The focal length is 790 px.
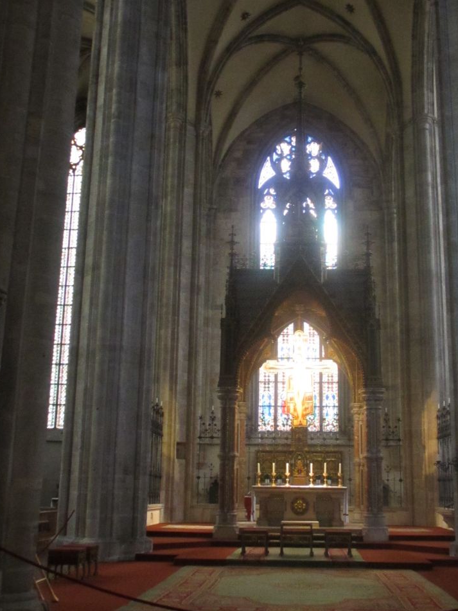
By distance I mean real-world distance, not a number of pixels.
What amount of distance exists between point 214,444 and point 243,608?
1841cm

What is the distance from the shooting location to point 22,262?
7.67 meters

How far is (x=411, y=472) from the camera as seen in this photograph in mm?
23094

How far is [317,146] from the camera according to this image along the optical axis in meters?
31.8

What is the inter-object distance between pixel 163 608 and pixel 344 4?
2133 cm

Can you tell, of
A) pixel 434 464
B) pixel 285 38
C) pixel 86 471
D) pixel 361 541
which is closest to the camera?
pixel 86 471

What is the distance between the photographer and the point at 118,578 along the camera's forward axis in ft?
38.7

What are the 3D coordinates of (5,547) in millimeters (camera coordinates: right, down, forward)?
(-1989, 2155, 7257)

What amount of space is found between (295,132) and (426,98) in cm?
877

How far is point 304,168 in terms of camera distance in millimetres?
30367

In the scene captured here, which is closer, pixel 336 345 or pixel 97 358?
pixel 97 358

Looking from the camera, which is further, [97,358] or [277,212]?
[277,212]

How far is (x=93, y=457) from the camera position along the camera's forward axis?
548 inches

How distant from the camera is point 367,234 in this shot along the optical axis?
2112 cm

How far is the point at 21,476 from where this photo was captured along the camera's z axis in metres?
7.51

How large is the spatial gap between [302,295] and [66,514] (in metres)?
8.24

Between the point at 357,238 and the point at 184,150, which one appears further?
the point at 357,238

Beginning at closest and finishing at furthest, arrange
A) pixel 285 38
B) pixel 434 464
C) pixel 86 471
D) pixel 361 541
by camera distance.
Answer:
1. pixel 86 471
2. pixel 361 541
3. pixel 434 464
4. pixel 285 38

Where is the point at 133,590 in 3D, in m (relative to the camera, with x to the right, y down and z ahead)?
(-1.21, 3.65, 10.39)

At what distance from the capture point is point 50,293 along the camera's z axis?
798 cm

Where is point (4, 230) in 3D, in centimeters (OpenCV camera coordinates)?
(-204, -69, 732)

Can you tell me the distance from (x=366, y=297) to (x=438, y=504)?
22.1 ft

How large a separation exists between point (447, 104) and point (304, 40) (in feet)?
43.4
